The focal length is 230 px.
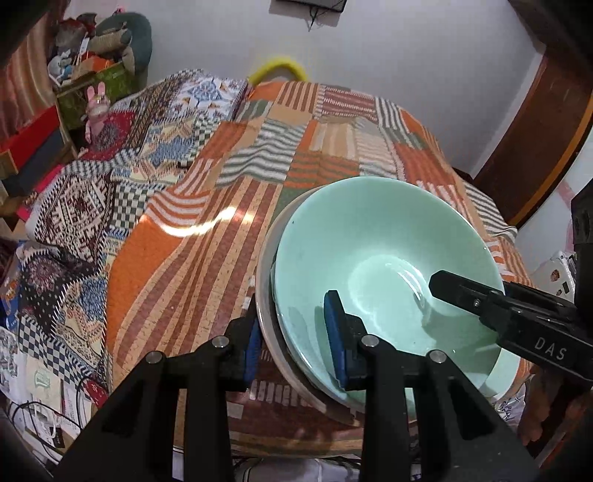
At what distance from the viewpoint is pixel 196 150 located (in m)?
0.454

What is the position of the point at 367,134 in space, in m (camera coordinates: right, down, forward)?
(0.174, -0.264, 0.508)

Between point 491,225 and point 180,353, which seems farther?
point 491,225

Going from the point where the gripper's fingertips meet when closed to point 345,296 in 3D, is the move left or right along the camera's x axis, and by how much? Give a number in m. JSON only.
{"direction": "right", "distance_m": 0.032}

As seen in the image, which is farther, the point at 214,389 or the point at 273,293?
the point at 273,293

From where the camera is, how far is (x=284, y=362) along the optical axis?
0.273 feet

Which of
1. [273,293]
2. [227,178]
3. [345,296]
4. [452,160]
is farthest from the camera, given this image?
[452,160]

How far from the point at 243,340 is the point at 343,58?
1.612 metres

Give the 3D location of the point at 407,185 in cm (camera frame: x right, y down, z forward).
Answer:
(7.9, -3.9, 14.8)

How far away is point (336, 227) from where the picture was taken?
0.143 m

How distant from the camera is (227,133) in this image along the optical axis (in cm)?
47.4

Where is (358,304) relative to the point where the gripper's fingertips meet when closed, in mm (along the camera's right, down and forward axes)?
(41, 8, 12)

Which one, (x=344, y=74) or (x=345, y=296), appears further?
(x=344, y=74)

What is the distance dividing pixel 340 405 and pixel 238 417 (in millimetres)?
108

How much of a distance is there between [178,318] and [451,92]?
2.114 m

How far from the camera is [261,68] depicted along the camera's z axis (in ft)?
3.701

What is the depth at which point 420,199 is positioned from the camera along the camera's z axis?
0.490ft

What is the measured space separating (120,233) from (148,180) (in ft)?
0.421

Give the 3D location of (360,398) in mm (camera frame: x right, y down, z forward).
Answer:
(24, 61, 70)

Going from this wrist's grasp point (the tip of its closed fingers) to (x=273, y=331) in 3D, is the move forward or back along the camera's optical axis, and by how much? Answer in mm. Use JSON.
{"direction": "back", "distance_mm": 41}

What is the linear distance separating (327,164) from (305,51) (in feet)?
4.107

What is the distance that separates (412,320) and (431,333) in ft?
0.059

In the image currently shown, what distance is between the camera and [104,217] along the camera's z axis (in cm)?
36.7

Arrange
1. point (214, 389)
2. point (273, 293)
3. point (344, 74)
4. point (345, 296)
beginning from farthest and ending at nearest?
point (344, 74) > point (345, 296) > point (273, 293) > point (214, 389)

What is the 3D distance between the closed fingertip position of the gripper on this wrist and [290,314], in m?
0.037

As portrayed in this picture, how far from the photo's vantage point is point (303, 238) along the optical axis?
12.2cm

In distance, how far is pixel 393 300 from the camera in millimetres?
147
